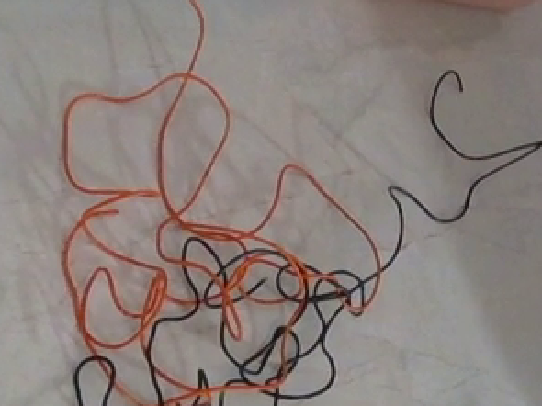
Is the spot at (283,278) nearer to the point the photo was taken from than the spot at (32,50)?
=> no
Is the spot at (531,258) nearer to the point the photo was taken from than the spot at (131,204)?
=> no
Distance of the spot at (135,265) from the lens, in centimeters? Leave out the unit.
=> 32.3
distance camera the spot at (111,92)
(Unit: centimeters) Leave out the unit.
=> 33.8
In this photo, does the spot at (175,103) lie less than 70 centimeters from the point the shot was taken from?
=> yes
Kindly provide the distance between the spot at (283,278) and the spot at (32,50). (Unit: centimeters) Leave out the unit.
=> 16.5
